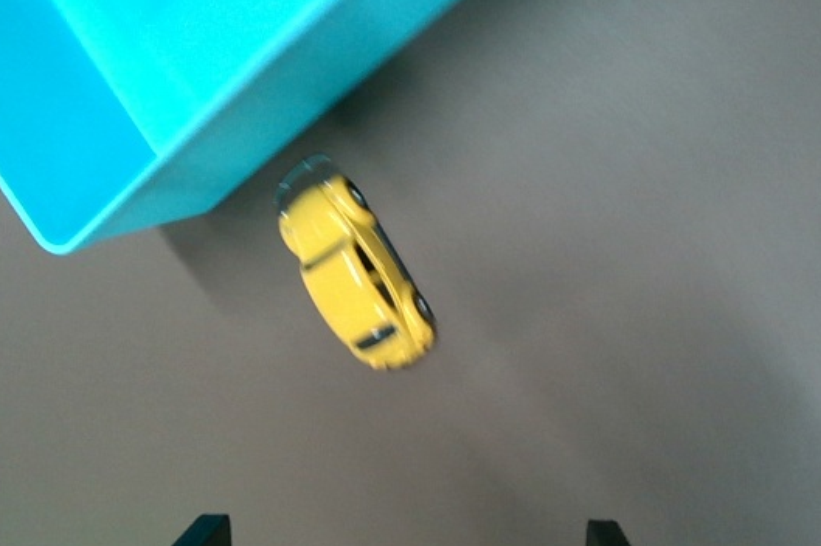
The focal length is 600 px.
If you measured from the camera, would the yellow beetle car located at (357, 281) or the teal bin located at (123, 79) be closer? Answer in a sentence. Depth-wise, of the yellow beetle car located at (357, 281) and the teal bin located at (123, 79), the nearer is the yellow beetle car.
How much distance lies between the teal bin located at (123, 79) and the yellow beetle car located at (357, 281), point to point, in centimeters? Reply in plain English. Straight-line distance, the teal bin located at (123, 79) to the yellow beetle car located at (357, 281): 19.6 centimeters.
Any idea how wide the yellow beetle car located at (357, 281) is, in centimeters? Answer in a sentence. The width across the yellow beetle car located at (357, 281) works out to 5.2 centimeters.
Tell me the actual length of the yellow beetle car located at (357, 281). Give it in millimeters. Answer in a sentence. The estimate for the length of the yellow beetle car located at (357, 281) is 128 millimeters.
